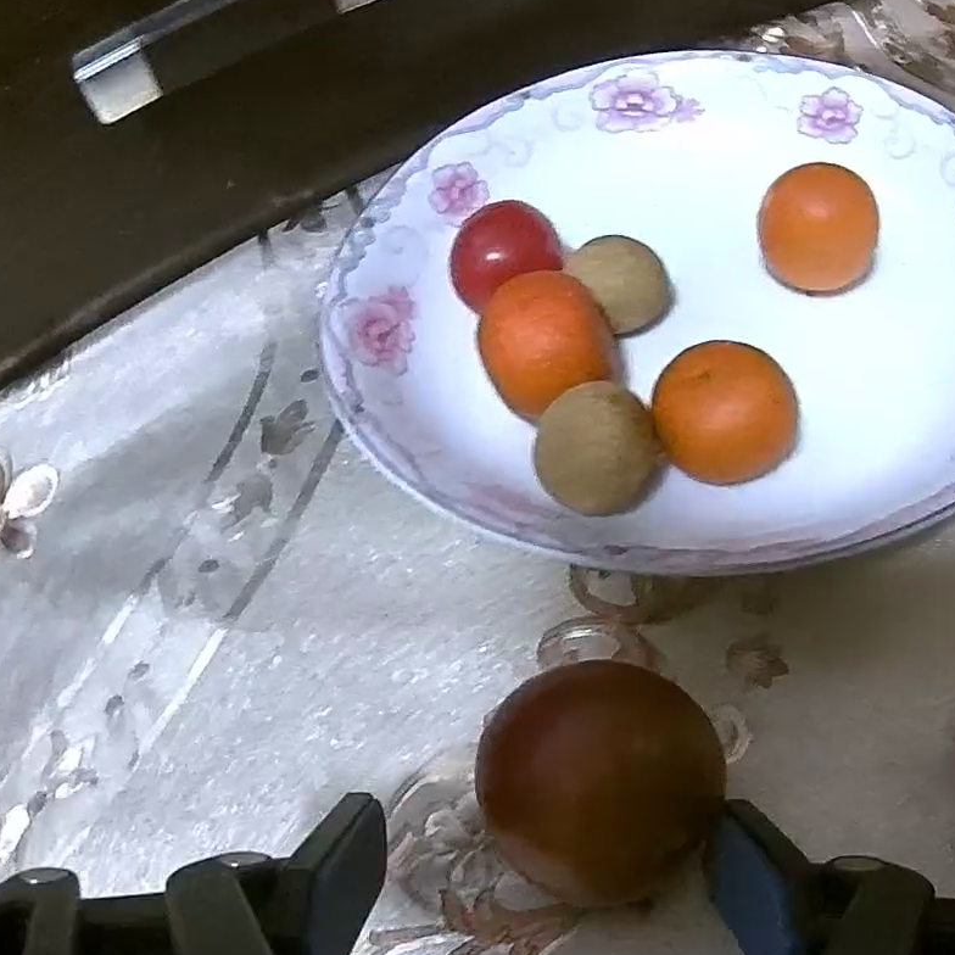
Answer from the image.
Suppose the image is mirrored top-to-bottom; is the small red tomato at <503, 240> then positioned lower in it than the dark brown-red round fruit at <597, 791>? Yes
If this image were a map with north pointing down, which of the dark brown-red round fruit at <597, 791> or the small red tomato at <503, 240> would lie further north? The dark brown-red round fruit
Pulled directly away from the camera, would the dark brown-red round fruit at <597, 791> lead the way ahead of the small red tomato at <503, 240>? No
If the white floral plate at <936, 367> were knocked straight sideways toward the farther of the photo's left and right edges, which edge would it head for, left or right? Left
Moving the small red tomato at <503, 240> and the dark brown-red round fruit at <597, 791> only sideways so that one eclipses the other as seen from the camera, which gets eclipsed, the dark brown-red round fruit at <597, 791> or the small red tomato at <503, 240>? The small red tomato
